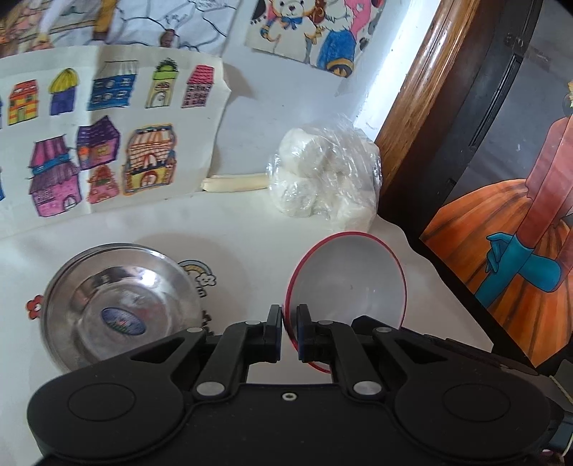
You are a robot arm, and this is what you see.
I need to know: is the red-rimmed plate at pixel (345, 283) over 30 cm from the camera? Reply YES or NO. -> NO
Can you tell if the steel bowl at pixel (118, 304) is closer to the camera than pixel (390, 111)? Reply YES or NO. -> YES
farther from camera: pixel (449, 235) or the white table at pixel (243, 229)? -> pixel (449, 235)
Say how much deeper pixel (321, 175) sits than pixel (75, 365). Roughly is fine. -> about 25 cm
